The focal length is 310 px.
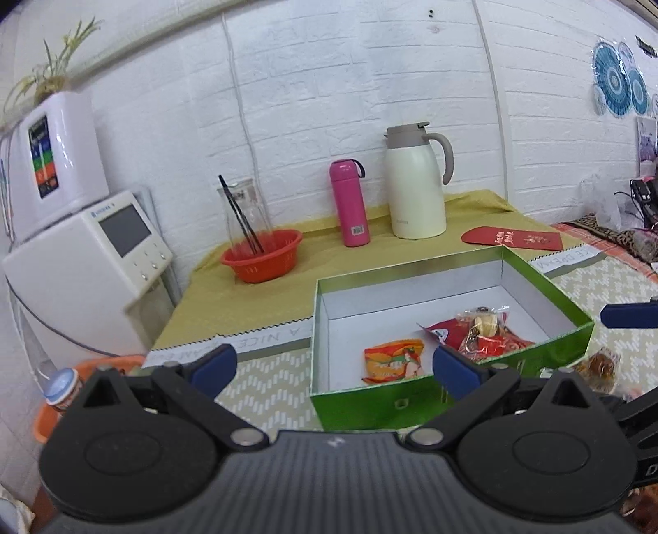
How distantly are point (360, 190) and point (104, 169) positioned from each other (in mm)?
681

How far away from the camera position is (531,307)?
1.116 ft

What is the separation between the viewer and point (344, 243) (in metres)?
0.727

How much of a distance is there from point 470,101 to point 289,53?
47.6 cm

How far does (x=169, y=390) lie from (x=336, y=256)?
1.992 ft

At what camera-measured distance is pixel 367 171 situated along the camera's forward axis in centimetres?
71.7

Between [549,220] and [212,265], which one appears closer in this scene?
[212,265]

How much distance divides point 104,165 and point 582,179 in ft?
4.866

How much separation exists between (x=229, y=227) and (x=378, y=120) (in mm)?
427

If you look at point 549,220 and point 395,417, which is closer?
point 395,417

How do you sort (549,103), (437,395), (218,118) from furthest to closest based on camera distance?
(549,103) → (218,118) → (437,395)

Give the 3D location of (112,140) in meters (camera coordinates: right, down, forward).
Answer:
(-0.592, -0.346, 0.579)

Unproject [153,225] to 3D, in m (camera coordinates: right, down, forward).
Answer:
(-0.475, -0.121, 0.671)

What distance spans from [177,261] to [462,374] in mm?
800

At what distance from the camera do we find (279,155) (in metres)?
0.676

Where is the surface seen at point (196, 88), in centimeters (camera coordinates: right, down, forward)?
(-34.2, -44.1, 57.6)

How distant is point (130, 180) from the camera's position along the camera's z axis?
63.3 cm

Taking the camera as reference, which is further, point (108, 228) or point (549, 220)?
point (549, 220)

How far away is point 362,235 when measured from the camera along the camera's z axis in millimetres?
698

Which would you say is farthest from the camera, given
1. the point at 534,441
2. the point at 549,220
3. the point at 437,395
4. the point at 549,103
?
the point at 549,220

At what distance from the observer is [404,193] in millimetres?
647

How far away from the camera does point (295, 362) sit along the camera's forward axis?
0.373 m

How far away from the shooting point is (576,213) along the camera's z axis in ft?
2.723
